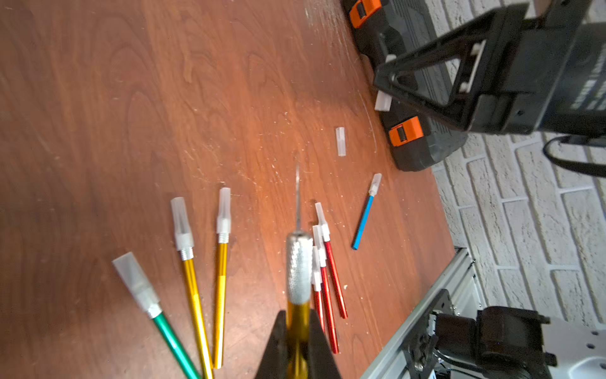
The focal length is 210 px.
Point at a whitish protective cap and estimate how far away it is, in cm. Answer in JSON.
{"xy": [224, 219], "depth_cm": 19.4}
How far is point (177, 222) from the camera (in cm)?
17.3
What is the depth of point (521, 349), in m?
0.276
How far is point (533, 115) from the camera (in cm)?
13.7
